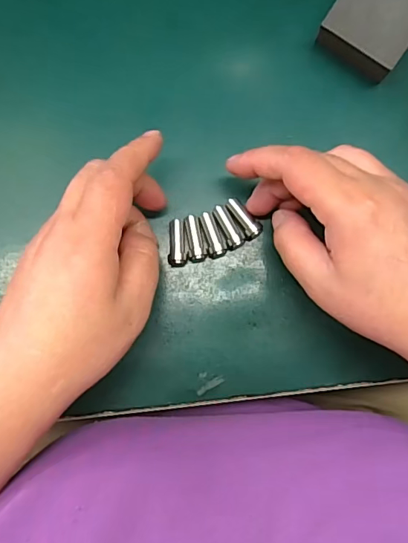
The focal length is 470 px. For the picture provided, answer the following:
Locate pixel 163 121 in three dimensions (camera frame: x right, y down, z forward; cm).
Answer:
(-2.5, -9.5, 29.8)

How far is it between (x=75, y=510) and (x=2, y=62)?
0.868 ft

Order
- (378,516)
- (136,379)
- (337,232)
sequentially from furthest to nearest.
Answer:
(136,379) → (337,232) → (378,516)

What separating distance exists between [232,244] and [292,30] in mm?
145

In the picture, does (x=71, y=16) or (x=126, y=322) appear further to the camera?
(x=71, y=16)

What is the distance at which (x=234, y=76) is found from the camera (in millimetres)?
297

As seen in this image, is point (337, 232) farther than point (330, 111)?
No

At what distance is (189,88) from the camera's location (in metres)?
0.297

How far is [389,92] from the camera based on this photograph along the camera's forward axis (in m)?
0.302

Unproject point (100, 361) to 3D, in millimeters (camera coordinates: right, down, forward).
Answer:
(-47, 41, 217)

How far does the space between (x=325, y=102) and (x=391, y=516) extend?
23.0 centimetres

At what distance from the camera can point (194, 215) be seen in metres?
0.281

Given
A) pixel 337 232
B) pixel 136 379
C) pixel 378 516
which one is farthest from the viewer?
pixel 136 379

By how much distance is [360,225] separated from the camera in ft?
0.692

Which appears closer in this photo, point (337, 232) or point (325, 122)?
point (337, 232)

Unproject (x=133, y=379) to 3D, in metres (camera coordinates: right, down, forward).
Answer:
(-0.041, 0.062, 0.277)

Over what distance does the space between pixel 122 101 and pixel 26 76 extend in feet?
0.209

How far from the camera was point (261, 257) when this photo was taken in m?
0.286

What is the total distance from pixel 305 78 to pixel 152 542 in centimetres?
26.6

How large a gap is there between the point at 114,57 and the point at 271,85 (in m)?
0.101

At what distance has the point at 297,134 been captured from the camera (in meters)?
0.295

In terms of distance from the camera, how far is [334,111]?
11.68 inches

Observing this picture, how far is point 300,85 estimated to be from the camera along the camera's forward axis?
29.6 cm
